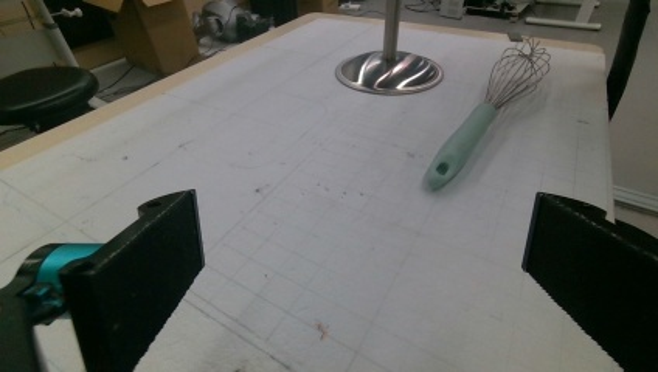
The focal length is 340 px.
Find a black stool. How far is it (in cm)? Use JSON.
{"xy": [47, 93], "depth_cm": 96.8}
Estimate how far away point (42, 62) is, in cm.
164.6
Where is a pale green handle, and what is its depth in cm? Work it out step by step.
Location: (450, 158)
Opposite edges: (449, 138), (471, 154)
Size in the image = sqrt((471 - 449)**2 + (154 - 138)**2) = 27 px
Physical size ~ 2.3 cm
Distance = focal length * physical size / size in the image = 340 * 2.3 / 27 = 29.0 cm
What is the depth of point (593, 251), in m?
0.07
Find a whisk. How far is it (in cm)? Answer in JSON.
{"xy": [522, 65], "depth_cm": 48.2}
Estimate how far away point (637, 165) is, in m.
1.27
